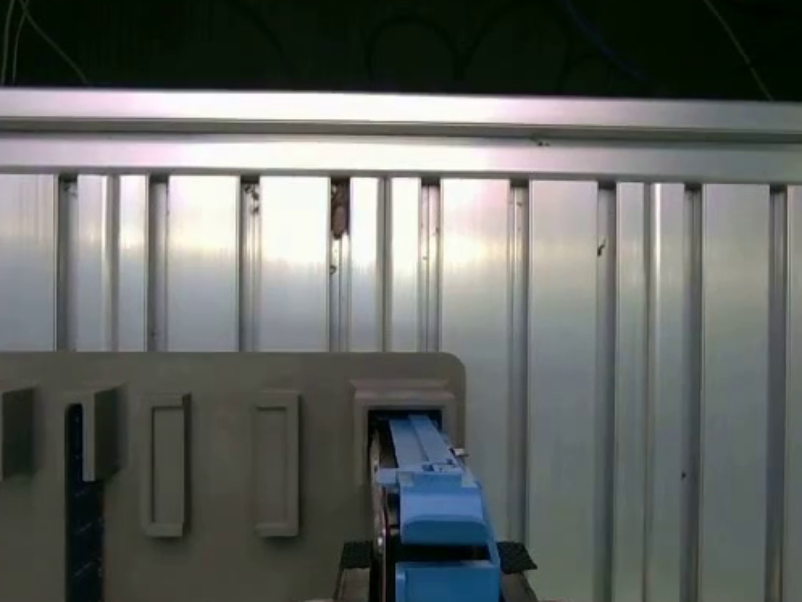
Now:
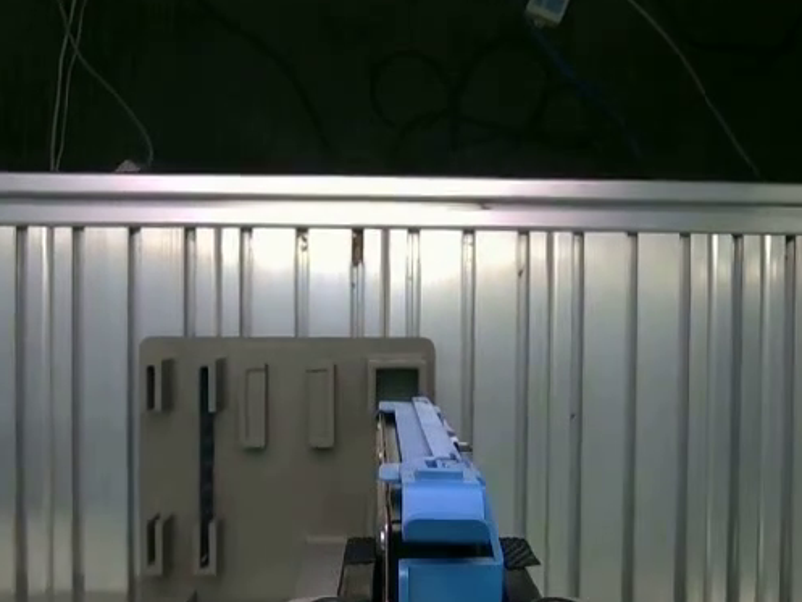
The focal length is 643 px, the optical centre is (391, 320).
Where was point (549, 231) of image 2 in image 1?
[647, 183]
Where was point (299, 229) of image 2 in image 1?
[245, 179]
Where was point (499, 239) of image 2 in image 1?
[568, 195]
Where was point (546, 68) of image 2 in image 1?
[568, 34]
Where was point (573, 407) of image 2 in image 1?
[685, 464]
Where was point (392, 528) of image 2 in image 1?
on the gripper
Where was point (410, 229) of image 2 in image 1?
[425, 179]
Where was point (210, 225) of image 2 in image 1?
[101, 170]
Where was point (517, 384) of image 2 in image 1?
[596, 429]
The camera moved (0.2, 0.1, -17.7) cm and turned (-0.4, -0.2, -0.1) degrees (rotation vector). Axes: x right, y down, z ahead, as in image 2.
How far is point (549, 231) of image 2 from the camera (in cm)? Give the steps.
Match in image 1: (647, 183)
Lens distortion: small
Corrected for the turn = (647, 183) rotated by (0.4, 0.2, 0.1) degrees = (650, 179)
Parallax in x = 650 - 549 = 101 px
Pixels from centre = 650 - 391 = 259 px
Depth = (focal length * move right - pixels from centre * move ahead) / parallax = (643 * 0.2 - 259 * (-17.7)) / 101 = (128.6 - (-4584.3)) / 101 = 4712.9 / 101 = 46.7 cm
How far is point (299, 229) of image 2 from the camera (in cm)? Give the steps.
Match in image 1: (245, 179)
Lens distortion: small
Corrected for the turn = (245, 179) rotated by (0.4, 0.2, 0.1) degrees = (247, 174)
Parallax in y = 174 - 229 = -55 px
Pixels from centre = 174 - 320 = -146 px
Depth = (focal length * move down - pixels from centre * move ahead) / parallax = (643 * 0.1 - (-146) * (-17.7)) / (-55) = (64.3 - 2584.2) / (-55) = -2519.9 / (-55) = 45.8 cm
